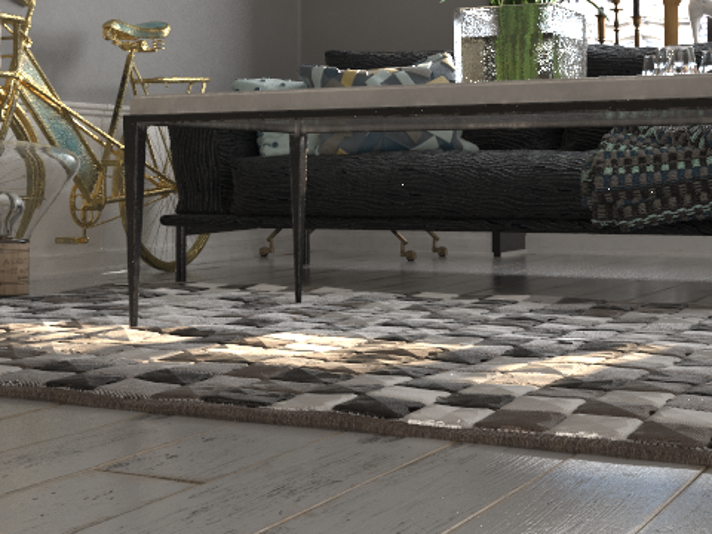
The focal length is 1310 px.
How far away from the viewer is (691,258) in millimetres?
5335

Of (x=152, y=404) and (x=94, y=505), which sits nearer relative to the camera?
(x=94, y=505)

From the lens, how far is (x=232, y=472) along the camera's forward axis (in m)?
1.54

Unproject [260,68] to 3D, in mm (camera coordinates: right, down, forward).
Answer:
(-414, -854, 5619)

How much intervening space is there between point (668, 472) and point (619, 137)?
7.41 ft

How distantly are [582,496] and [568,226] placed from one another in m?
2.26

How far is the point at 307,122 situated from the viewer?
2914mm

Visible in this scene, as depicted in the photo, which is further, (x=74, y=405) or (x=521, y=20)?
(x=521, y=20)

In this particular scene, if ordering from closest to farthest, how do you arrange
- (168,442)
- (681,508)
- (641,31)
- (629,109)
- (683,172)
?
(681,508)
(168,442)
(629,109)
(683,172)
(641,31)

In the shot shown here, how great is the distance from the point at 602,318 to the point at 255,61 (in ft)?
9.55

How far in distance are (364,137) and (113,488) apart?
9.07 ft

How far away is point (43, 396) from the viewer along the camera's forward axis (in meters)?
2.01

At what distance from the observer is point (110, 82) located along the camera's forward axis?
4703 mm

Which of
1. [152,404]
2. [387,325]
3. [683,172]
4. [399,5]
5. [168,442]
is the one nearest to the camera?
[168,442]

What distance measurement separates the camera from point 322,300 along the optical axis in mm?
3430

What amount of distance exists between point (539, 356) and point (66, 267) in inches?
99.7

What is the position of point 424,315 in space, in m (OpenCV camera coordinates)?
(0.16, 0.11, 3.10)

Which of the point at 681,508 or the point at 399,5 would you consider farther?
the point at 399,5

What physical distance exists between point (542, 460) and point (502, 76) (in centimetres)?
121

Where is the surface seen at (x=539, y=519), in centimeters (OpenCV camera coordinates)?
(18, 24, 133)

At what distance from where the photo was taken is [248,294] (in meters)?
3.55

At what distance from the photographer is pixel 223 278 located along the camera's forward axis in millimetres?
4388

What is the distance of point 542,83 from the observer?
2.32 meters
